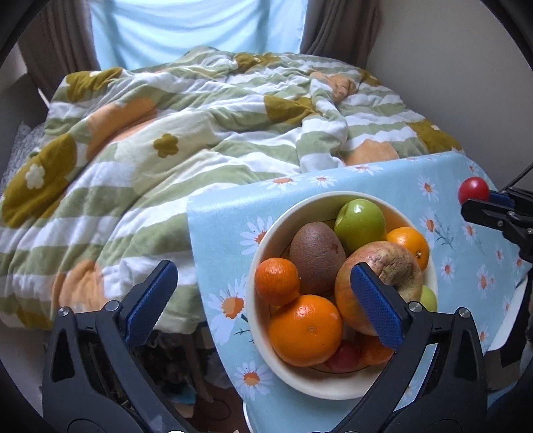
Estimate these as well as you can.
[request] Seen from the camera, which is farther off, the daisy tablecloth located at [220, 213] or the flowered quilt located at [167, 150]?
1. the daisy tablecloth
2. the flowered quilt
[reply] 2. the flowered quilt
[request] Seen from the camera, which is farther off, the green apple located at [360, 223] or the big orange located at [305, 330]?
1. the green apple
2. the big orange
[reply] 1. the green apple
[request] What's the range from the camera to the kiwi located at [316, 256]?
1. 15.4 cm
2. 30.8 cm
3. 21.8 cm
4. 43.5 cm
[reply] 1. 15.4 cm
[request] need distance the small mandarin located at [277, 281] to the green apple located at [360, 223]
1. 12.6 cm
2. 8.4 cm
3. 19.0 cm
4. 5.6 cm
[reply] 2. 8.4 cm
[request] From this photo, how wide is the small mandarin located at [277, 281]?
1. 6.7 cm
2. 3.3 cm
3. 13.4 cm
[reply] 2. 3.3 cm
[request] how far is it the flowered quilt located at [167, 150] to the daisy tablecloth located at [220, 213]
1. 22.4 cm
2. 34.6 cm
3. 14.6 cm
[reply] 2. 34.6 cm
